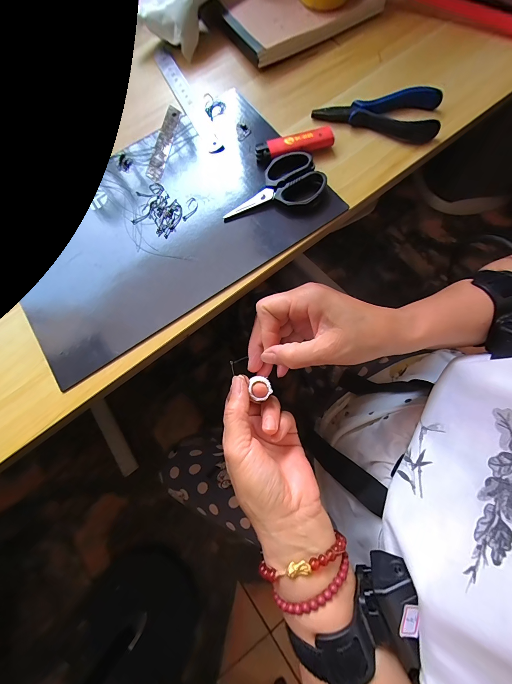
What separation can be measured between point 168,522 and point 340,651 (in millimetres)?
940

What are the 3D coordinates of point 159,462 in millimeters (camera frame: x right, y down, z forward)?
(-351, 438, 995)

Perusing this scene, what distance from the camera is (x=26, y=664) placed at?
85.4 cm

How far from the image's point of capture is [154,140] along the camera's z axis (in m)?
0.29

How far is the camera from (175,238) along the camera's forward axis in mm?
263

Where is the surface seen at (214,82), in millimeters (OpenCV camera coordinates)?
(-46, -291, 308)

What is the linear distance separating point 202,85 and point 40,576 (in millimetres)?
1406

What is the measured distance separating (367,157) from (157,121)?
0.23 meters

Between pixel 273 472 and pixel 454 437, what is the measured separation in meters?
0.15

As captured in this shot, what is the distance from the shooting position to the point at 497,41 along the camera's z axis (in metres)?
0.31

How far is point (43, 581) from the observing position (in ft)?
3.02

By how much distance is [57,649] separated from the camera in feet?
2.87

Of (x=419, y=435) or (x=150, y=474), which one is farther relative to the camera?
(x=150, y=474)

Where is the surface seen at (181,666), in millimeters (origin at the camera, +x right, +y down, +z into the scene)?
(-221, 958, 810)

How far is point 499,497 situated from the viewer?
0.17m

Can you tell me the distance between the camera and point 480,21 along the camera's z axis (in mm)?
311

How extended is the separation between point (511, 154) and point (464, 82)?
3.467 feet

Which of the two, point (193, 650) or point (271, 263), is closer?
point (271, 263)

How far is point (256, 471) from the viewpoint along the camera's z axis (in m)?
0.21

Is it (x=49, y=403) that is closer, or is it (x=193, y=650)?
(x=49, y=403)

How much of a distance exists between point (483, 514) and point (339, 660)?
0.447 ft

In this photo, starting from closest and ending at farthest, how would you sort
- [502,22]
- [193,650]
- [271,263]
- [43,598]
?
[271,263], [502,22], [193,650], [43,598]

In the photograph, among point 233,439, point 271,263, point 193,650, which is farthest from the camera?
point 193,650
